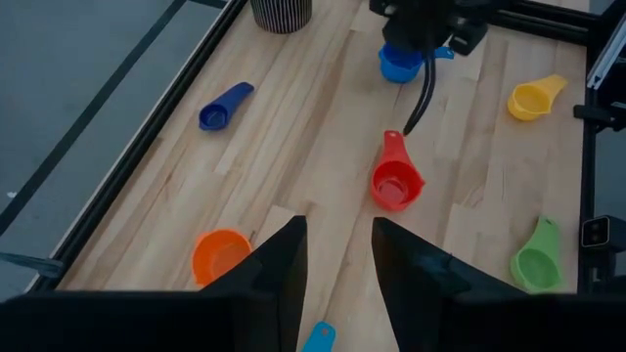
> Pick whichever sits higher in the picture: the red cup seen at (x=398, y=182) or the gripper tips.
In the picture, the red cup seen at (x=398, y=182) appears higher than the gripper tips.
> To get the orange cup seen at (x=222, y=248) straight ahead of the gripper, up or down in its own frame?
It's down in the gripper's frame.
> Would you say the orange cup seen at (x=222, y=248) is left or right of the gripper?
Left, as far as I can tell.
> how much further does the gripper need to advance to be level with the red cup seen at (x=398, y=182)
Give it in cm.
That'd be 38.3 cm.
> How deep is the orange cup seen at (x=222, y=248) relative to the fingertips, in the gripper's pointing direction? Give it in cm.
About 30.0 cm.
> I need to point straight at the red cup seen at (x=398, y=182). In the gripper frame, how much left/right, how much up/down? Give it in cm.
Move 12.3 cm to the right and 12.4 cm down.
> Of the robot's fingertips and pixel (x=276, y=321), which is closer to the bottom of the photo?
Pixel (x=276, y=321) is nearer the bottom of the photo than the robot's fingertips.
